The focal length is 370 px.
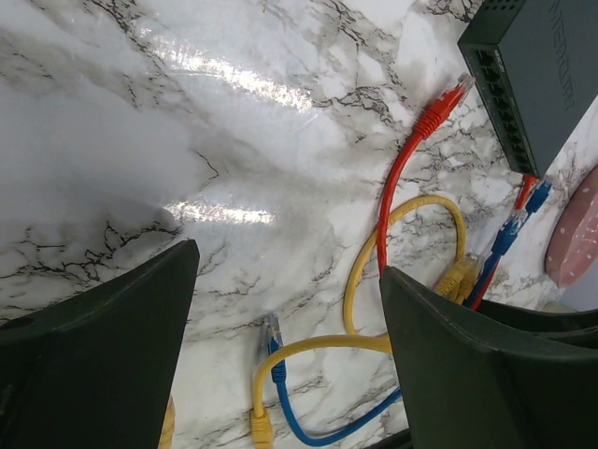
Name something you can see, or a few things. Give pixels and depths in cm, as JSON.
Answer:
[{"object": "loose red plug", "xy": [455, 96], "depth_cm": 21.8}, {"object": "blue plug", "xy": [536, 196], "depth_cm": 36.2}]

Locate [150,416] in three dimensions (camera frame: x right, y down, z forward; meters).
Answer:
(-0.045, 0.056, 0.108)

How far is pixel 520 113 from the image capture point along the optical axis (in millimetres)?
240

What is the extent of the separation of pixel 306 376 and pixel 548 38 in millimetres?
272

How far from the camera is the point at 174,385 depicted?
0.631 ft

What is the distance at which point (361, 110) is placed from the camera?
191mm

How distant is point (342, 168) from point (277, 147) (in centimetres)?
4.5

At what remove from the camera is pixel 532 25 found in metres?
0.21

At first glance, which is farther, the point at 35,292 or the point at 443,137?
the point at 443,137

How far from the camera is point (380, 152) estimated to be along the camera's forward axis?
0.696ft

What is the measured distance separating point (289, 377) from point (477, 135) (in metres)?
0.22

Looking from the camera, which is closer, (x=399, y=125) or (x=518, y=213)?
(x=399, y=125)

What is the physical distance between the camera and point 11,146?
0.11m

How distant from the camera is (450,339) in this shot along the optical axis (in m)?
0.08

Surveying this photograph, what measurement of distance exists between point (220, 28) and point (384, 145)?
113mm

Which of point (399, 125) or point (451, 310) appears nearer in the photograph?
point (451, 310)

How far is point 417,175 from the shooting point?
242 millimetres

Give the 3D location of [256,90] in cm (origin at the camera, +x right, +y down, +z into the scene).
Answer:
(-1.9, -5.8, 15.3)
